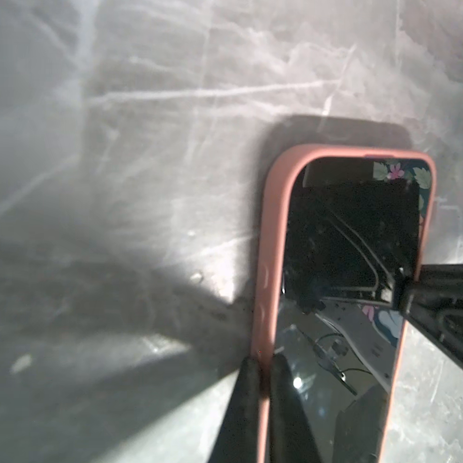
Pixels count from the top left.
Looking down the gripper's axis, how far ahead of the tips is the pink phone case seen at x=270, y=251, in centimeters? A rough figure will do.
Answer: 1
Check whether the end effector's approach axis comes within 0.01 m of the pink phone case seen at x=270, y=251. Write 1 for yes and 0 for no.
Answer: 0
